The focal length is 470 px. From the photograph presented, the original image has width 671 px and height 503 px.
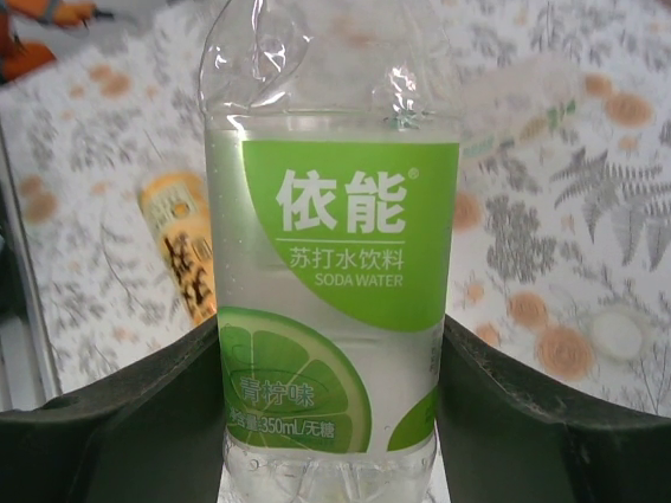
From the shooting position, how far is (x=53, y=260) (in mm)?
469

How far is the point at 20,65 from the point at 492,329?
2.377 feet

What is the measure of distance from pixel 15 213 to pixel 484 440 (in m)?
0.57

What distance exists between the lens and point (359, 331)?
0.10 meters

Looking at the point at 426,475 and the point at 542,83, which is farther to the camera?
the point at 542,83

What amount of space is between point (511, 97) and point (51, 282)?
0.49 metres

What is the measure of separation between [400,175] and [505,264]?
32.2 centimetres

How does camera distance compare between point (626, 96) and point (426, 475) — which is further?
point (626, 96)

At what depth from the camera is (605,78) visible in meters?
0.46

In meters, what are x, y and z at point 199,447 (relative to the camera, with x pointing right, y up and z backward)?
(-0.031, -0.045, -0.105)

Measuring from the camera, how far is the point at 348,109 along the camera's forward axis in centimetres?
9.1

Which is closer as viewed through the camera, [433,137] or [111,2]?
[433,137]

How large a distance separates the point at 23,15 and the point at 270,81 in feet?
2.37

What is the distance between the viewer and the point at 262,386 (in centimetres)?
10.6

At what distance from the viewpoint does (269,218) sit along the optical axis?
9.6 centimetres

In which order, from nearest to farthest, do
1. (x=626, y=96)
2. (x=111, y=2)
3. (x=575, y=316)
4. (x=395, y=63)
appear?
1. (x=395, y=63)
2. (x=575, y=316)
3. (x=626, y=96)
4. (x=111, y=2)

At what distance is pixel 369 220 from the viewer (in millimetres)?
95

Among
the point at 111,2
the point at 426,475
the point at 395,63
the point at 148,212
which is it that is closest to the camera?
the point at 395,63

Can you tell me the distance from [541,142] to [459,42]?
0.16m

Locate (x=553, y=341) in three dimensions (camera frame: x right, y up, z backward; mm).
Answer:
(166, -69, -351)

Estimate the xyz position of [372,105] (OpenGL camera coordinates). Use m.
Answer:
(0.007, 0.028, -0.091)

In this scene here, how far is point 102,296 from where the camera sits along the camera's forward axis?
0.44 meters

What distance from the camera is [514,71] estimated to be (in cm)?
47.8
